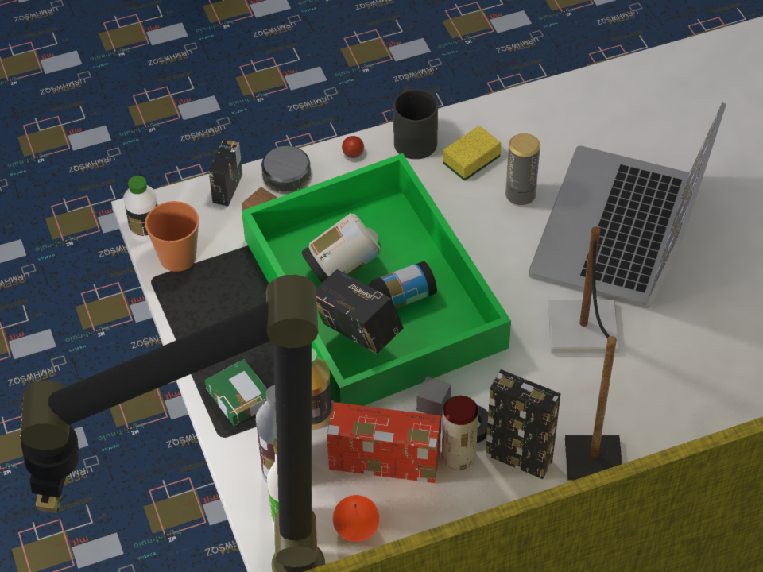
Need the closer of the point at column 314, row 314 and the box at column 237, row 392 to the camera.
the point at column 314, row 314
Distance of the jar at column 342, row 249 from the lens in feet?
9.4 feet
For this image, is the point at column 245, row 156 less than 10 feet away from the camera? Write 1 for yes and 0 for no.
0
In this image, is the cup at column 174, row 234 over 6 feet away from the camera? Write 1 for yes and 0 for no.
1
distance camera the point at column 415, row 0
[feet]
14.4 feet
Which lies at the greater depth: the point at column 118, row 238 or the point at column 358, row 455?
the point at column 118, row 238
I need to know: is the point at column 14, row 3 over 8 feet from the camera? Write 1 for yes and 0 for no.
1
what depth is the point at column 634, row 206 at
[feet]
9.9 feet
